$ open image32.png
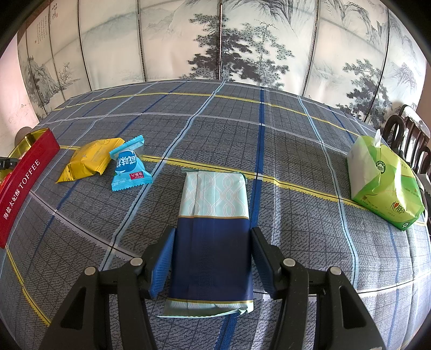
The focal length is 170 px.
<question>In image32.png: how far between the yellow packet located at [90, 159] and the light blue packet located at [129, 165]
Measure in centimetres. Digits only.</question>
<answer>6.8</answer>
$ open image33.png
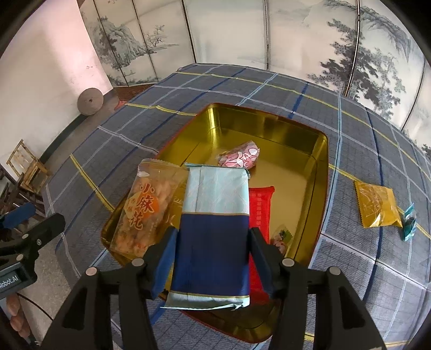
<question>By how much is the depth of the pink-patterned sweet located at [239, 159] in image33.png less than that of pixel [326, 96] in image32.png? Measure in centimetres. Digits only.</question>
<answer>51.5</answer>
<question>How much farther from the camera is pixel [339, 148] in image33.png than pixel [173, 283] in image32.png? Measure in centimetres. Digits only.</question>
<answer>12.7</answer>
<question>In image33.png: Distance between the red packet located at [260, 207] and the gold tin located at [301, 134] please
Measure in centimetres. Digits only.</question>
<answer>12.9</answer>
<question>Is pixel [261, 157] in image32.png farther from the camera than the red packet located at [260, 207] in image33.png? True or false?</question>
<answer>True</answer>
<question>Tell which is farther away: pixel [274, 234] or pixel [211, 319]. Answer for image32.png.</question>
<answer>pixel [274, 234]</answer>
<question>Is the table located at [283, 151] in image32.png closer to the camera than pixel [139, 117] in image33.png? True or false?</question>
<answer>True</answer>
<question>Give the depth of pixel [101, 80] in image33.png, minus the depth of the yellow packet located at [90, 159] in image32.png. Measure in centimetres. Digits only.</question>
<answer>170.4</answer>
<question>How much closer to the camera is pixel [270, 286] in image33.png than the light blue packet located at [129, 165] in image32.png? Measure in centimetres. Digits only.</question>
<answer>8.1</answer>
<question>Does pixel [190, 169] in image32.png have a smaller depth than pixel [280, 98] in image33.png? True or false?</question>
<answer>True</answer>
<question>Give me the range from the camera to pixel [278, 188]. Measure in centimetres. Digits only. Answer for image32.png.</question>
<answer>15.4</answer>
